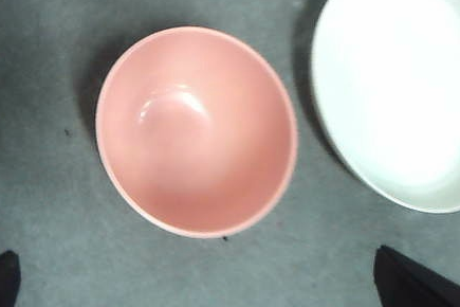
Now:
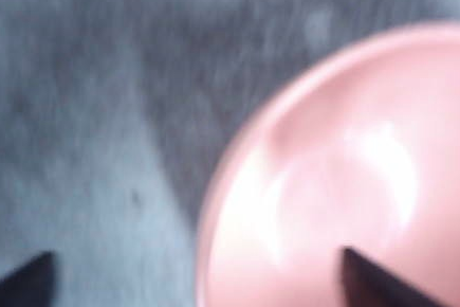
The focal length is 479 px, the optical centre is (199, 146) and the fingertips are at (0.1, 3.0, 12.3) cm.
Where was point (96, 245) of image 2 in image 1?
[44, 156]
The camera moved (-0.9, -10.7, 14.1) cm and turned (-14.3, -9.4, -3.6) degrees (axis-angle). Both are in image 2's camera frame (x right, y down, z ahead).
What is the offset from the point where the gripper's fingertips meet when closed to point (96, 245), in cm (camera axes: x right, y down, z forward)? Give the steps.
In image 1: (44, 156)
Lens distortion: small
Corrected for the turn = (44, 156) rotated by (14.3, 9.4, 3.6) degrees = (128, 29)
Disparity in y = 29 - 245 = -216 px
Pixels from centre = 29 - 146 = -117 px
Depth = (focal length × move down - pixels from centre × move ahead) / disparity = (479 × (-10.7) - (-117) × 14.1) / (-216) = (-5125.3 - (-1649.7)) / (-216) = -3475.6 / (-216) = 16.1 cm
Right of the camera = (x - centre x) × depth / focal length = (96 - 199) × 16.1 / 479 = -3.5 cm
Down from the camera = (y - centre y) × depth / focal length = (245 - 146) × 16.1 / 479 = 3.3 cm
From the fingertips = (right, down, depth) - fingertips = (-3.5, 3.3, 16.1) - (0.1, 3.0, 12.3) = (-3.6, 0.3, 3.8) cm
Would the fingertips close on that exact spot? no
